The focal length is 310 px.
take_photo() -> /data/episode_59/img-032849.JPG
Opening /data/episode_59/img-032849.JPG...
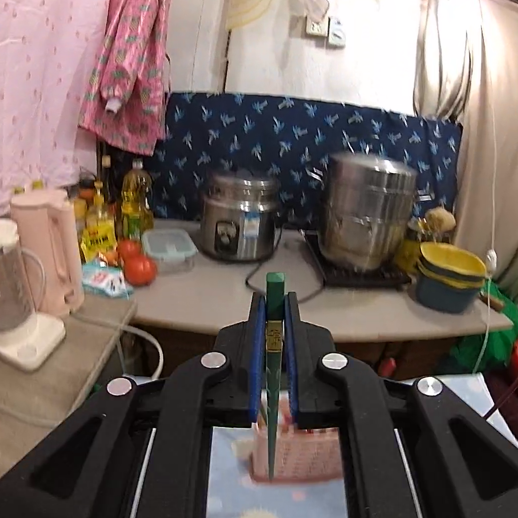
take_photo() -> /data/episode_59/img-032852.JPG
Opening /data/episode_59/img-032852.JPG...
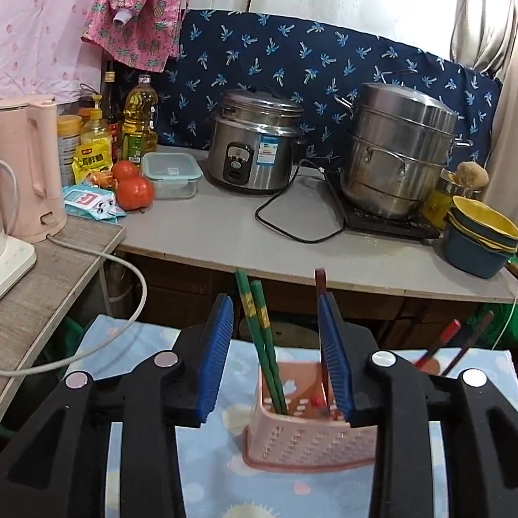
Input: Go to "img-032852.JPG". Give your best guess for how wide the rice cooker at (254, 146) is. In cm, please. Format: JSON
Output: {"value_cm": 22.1}
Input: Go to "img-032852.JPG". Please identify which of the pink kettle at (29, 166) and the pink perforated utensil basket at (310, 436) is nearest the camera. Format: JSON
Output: {"value": "pink perforated utensil basket"}
